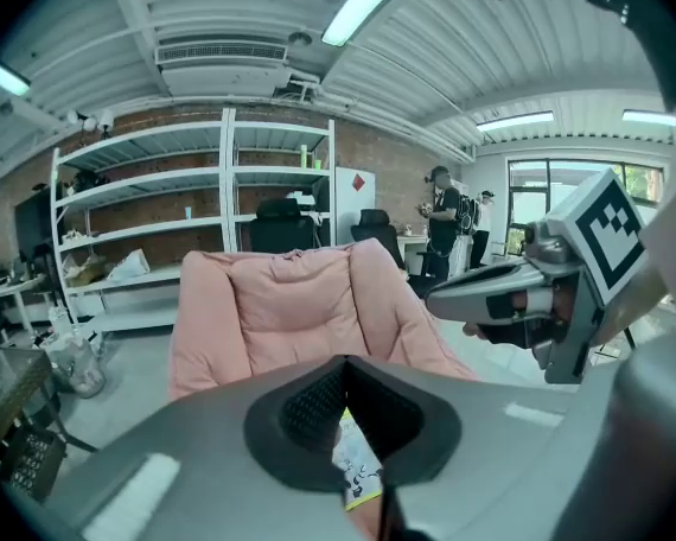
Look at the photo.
**distance camera the seat seen at (284, 310)
(in feet)**
1.6

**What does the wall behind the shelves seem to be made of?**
It seems to be made of brick.

**How far from the seat seen at (284, 310) is the point at (209, 373) in feet?**
0.8

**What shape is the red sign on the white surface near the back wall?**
It looks like a diamond.

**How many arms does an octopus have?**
Eight arms

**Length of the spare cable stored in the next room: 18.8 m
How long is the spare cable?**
18.8 m

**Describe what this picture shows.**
A wide-angle view from a gripper shows a workshop-like room with a pink padded chair, tall white shelves against a wall, a second gripper with a black-and-white marker on the right, and people standing in the background.

